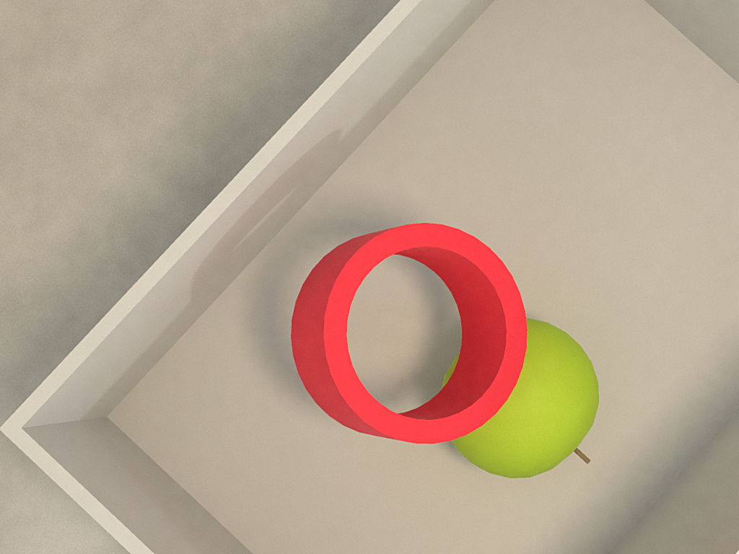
Estimate the camera's range to the spot at 187,75. Report lengths in cm.
Answer: Approx. 69.9 cm
How far into the scene is the spot at 238,378, counting from the camera (cm)?
Answer: Approx. 68.2 cm
I need the actual distance from the spot at 361,216 to the spot at 325,407, not the on-screen one. Report lengths in cm.
Answer: Approx. 14.7 cm
Ranking the spot at 245,204 and the spot at 732,149 by distance from the camera, which comes out farther?
Answer: The spot at 732,149
